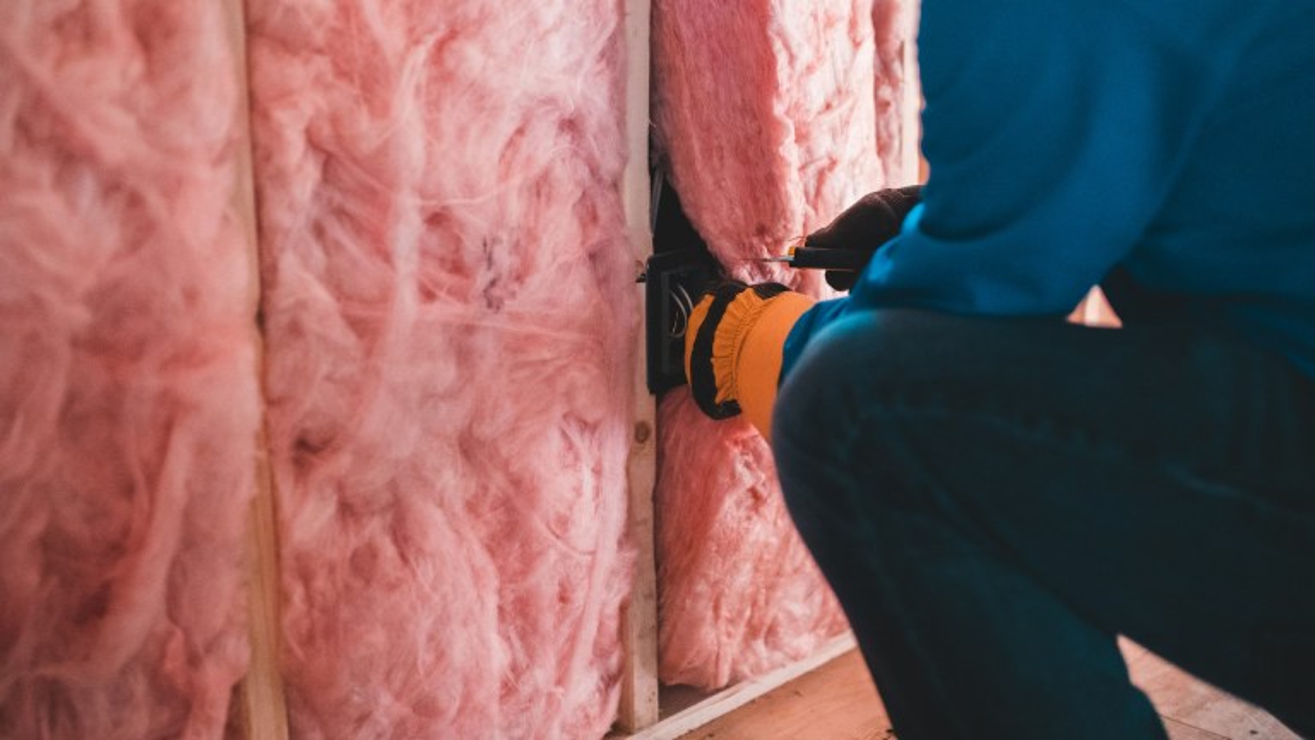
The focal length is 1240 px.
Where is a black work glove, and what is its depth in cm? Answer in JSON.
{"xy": [865, 226], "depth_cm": 120.7}
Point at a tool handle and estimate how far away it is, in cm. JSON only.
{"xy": [829, 259], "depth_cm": 122.3}
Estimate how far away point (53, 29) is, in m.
0.884
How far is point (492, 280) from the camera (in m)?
1.123
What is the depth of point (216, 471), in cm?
97.9
